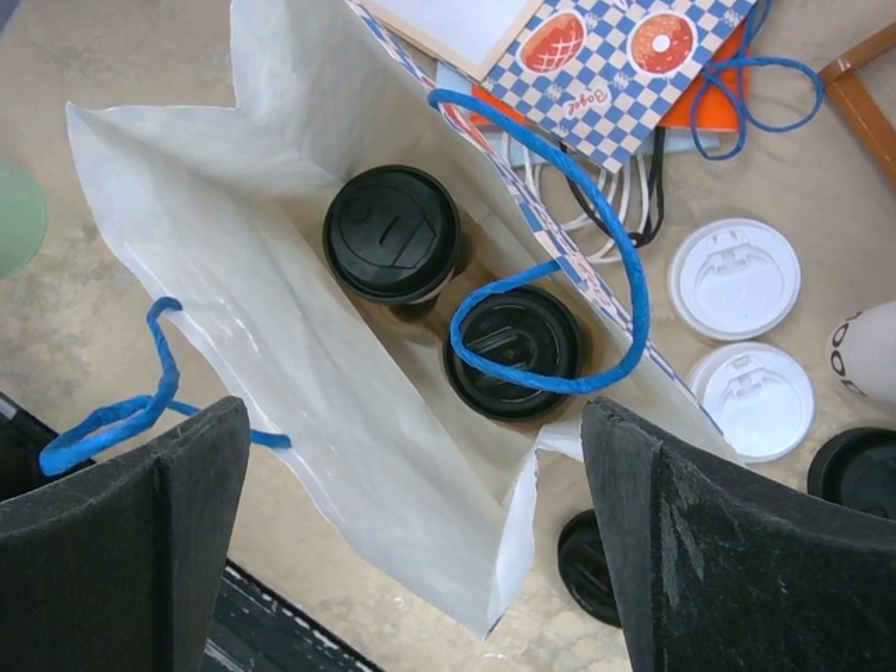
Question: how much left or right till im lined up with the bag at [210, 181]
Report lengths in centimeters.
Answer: My estimate is 12.0 centimeters left.

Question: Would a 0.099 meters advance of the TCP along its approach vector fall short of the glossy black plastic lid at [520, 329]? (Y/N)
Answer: Y

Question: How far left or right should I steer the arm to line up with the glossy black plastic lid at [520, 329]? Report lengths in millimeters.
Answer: 62 millimeters right, roughly.

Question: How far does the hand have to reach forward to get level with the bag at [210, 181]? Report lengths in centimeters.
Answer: 21.1 centimeters.

